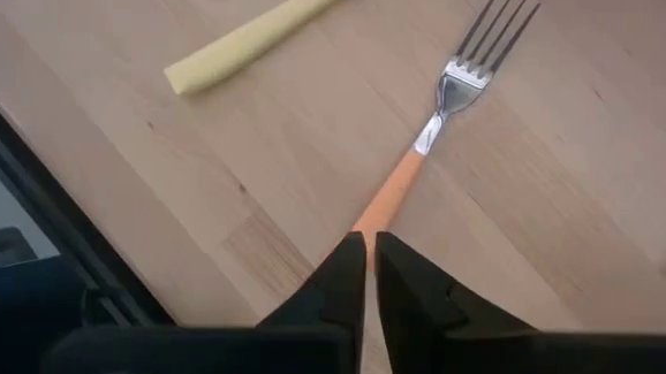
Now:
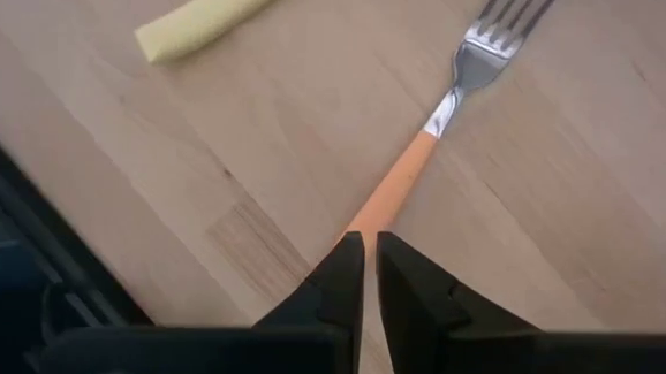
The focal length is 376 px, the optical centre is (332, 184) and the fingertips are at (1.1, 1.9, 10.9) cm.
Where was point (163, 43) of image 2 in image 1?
[188, 78]
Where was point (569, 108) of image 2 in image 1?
[540, 127]
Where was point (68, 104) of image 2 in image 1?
[104, 129]
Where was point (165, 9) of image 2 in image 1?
[189, 50]
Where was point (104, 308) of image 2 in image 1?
[133, 311]
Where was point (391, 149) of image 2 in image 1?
[384, 165]
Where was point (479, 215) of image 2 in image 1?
[464, 222]
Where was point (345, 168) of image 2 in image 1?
[344, 183]
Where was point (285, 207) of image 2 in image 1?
[293, 218]
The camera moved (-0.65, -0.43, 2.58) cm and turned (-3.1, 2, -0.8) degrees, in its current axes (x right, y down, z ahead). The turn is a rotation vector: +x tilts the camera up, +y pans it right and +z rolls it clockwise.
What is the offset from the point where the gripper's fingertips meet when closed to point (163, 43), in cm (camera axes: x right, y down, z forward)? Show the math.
In image 1: (188, 78)
Lens distortion: small
With the camera's turn undone = (188, 78) rotated by (3.1, -2, 0.8) degrees = (172, 52)
Parallax in x = 172 - 163 = 9 px, too small to triangulate
Depth ≈ 17.6 cm
Right of the camera = (x - centre x) * depth / focal length = (163 - 332) * 17.6 / 376 = -7.9 cm
Down from the camera = (y - centre y) * depth / focal length = (43 - 184) * 17.6 / 376 = -6.6 cm
From the fingertips = (right, down, depth) - fingertips = (-7.9, -6.6, 17.6) - (1.1, 1.9, 10.9) = (-9.0, -8.5, 6.7) cm
Between the fingers? no
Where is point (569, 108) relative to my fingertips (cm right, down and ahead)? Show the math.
In image 1: (540, 127)
Lens distortion: small
With the camera's turn undone = (540, 127) rotated by (3.1, -2, 0.8) degrees = (526, 110)
Parallax in x = 526 - 569 = -43 px
Pixels from centre = 526 - 332 = 194 px
Depth = (focal length * move right - pixels from centre * move ahead) / parallax = (376 * (-0.65) - 194 * 2.58) / (-43) = (-244.4 - 500.52) / (-43) = -744.92 / (-43) = 17.3 cm
Right of the camera = (x - centre x) * depth / focal length = (569 - 332) * 17.3 / 376 = 10.9 cm
Down from the camera = (y - centre y) * depth / focal length = (108 - 184) * 17.3 / 376 = -3.5 cm
From the fingertips = (right, down, depth) - fingertips = (10.9, -3.5, 17.3) - (1.1, 1.9, 10.9) = (9.8, -5.4, 6.4) cm
Between the fingers? no
